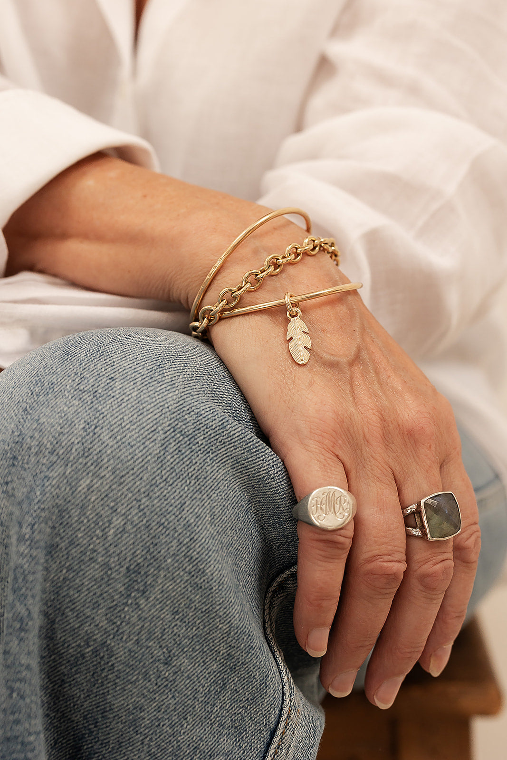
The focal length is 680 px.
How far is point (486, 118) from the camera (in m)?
0.358
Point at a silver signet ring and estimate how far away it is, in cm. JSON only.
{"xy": [326, 508], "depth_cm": 22.2}
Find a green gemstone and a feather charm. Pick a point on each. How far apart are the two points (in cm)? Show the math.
Green gemstone: pixel (442, 515), depth ~ 24.1 cm
Feather charm: pixel (298, 337), depth ~ 25.0 cm
Offset across the image ~ 8.2 cm
Depth offset = 25.0 - 24.1 = 0.9 cm
Total distance = sqrt(offset across the image**2 + depth offset**2) = sqrt(8.2**2 + 0.9**2) = 8.2 cm
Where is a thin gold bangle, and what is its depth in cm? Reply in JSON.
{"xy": [291, 299], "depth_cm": 25.4}
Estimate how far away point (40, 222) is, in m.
0.296
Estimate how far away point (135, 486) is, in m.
0.199
